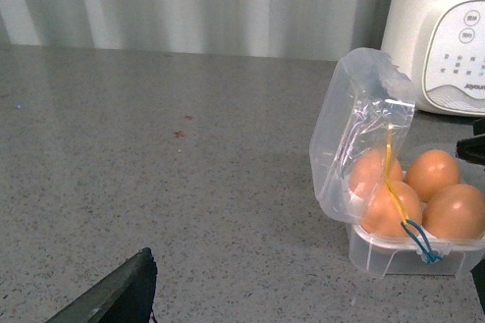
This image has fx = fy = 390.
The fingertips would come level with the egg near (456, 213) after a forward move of 0.126 metres.
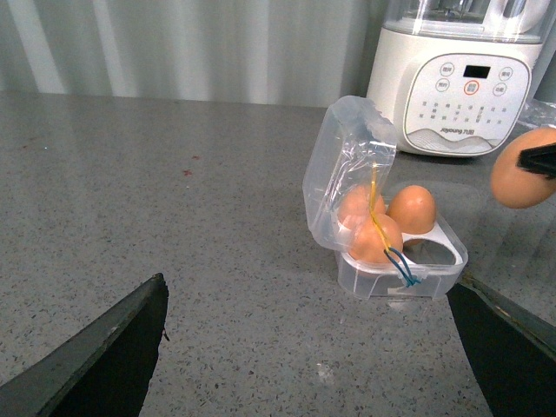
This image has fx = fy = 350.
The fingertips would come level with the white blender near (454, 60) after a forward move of 0.386 metres.
